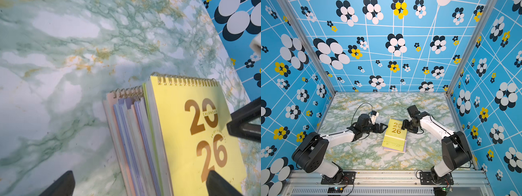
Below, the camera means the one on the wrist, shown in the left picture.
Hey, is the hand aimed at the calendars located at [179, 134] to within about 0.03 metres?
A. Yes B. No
B
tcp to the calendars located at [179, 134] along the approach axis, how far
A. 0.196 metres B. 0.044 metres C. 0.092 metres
B
